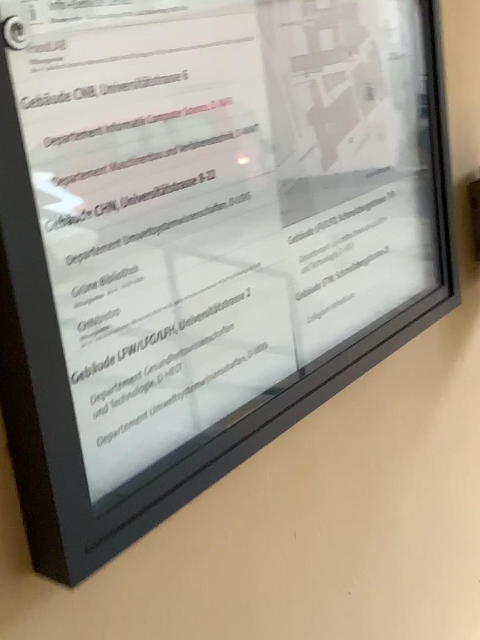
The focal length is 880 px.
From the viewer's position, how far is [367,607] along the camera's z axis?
1.58 m

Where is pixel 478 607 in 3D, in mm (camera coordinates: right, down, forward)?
(507, 611, 1966)

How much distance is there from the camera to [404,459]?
1.65 metres

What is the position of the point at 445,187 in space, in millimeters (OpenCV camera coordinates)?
(390, -252, 1677)

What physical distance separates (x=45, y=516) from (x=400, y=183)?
846 mm

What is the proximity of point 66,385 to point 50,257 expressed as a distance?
0.14 metres

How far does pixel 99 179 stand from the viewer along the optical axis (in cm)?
94

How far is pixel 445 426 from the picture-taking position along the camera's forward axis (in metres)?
1.78

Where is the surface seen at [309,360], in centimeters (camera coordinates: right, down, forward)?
(10, 6, 131)

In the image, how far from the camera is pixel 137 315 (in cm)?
101

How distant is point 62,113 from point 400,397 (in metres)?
0.94

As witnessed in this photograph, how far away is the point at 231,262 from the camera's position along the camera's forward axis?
1.14 metres

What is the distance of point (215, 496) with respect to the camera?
1.22 m

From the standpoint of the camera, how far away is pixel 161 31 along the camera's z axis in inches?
39.1

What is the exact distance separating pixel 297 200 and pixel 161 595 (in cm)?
56

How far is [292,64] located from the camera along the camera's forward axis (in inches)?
47.5

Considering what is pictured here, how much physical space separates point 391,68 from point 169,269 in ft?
2.01
